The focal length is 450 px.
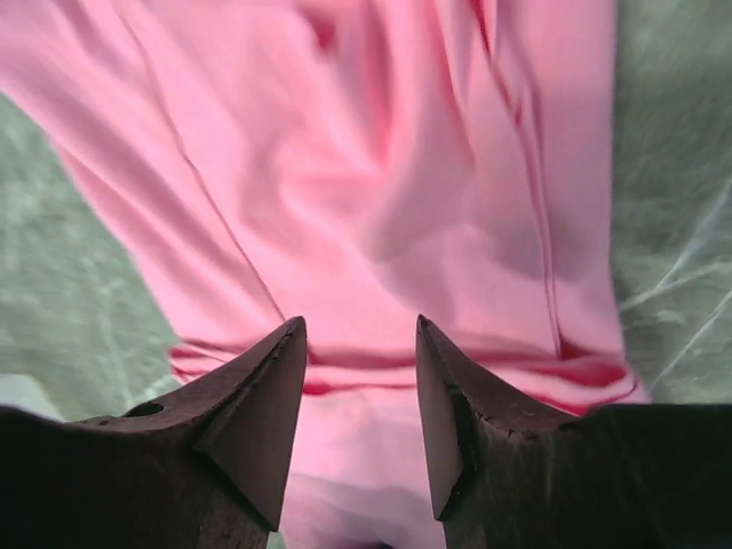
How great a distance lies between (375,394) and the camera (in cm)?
24.2

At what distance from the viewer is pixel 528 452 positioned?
0.146 feet

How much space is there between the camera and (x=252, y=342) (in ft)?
0.843

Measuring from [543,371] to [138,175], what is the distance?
211 mm

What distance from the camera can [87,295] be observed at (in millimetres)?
295

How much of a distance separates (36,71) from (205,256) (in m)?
0.113

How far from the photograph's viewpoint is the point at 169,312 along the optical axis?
27.0 centimetres

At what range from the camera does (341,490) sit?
309mm

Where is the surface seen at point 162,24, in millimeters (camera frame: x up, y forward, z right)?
(96, 172, -82)

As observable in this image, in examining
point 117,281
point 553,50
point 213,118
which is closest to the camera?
point 553,50

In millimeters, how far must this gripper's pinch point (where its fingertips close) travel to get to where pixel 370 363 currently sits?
86

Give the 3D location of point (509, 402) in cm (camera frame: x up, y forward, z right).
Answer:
(-2.3, 7.9, 2.4)

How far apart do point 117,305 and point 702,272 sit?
1.018 ft

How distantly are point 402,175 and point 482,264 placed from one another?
0.047 m

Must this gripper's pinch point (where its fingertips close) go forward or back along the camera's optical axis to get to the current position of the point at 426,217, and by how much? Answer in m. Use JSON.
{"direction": "forward", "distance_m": 0.027}

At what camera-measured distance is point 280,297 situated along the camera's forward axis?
22.9 cm

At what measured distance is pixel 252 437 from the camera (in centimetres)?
8.6

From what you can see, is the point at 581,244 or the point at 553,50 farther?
the point at 581,244

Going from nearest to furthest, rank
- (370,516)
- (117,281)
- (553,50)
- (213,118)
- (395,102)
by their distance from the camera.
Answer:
(553,50)
(395,102)
(213,118)
(117,281)
(370,516)

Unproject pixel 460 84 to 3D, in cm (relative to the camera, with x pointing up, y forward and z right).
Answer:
(6.1, 14.6, 2.8)

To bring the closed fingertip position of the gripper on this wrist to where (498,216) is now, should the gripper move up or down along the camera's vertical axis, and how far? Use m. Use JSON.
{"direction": "up", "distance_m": 0.039}

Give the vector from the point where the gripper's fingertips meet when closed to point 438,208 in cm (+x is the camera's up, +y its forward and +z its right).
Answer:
(4.3, 2.3, 3.0)

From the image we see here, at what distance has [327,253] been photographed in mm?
203

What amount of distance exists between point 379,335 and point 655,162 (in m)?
0.134

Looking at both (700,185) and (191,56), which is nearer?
(700,185)

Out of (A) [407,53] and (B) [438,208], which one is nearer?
(A) [407,53]

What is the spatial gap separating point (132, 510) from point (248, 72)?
0.521ft
